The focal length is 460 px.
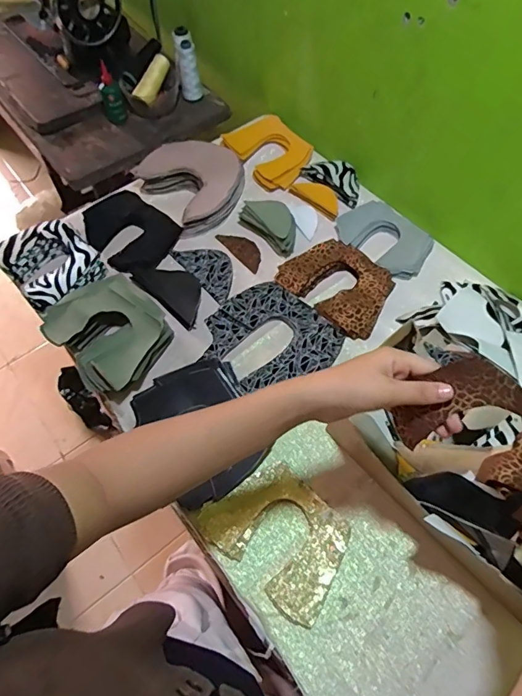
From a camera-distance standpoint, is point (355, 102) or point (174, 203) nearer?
point (355, 102)

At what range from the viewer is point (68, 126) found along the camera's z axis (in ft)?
3.183

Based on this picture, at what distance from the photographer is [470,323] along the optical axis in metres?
0.643

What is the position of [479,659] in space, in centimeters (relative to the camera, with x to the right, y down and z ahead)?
(23.7, 33.9, 50.6)

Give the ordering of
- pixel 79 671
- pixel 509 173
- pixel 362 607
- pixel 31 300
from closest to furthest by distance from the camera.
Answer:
1. pixel 79 671
2. pixel 362 607
3. pixel 509 173
4. pixel 31 300

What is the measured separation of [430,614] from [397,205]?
639 millimetres

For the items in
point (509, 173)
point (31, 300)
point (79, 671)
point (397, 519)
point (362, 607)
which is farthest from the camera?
point (31, 300)

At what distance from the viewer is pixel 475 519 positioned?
0.492 metres

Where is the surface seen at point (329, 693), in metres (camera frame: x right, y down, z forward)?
(0.073, 0.368, 0.496)

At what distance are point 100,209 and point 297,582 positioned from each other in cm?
66.3

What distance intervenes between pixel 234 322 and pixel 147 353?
5.60 inches

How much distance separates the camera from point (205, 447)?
0.378 metres

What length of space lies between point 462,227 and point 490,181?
0.304 feet

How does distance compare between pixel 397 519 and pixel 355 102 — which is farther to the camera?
pixel 355 102

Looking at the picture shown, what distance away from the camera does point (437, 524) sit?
0.461 meters

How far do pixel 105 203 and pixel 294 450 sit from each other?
21.00 inches

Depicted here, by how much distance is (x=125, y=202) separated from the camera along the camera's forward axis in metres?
0.817

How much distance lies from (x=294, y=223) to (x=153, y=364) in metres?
0.331

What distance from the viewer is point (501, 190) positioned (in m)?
0.678

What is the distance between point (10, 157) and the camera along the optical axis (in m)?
2.050

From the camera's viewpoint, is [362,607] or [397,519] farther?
[397,519]

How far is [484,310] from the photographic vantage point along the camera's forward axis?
25.44 inches

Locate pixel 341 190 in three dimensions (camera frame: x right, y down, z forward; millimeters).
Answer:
(145, -283, 837)
